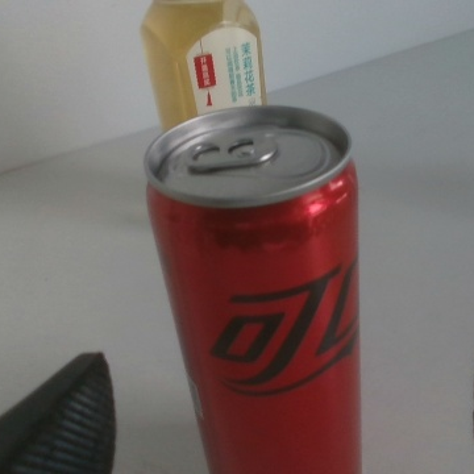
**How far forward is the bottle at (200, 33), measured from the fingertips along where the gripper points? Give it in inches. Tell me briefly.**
Around 9in forward.

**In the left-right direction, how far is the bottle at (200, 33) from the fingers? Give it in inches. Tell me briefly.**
About 2in to the left, I think.

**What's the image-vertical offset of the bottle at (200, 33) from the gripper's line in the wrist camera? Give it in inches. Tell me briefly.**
Roughly 2in up.

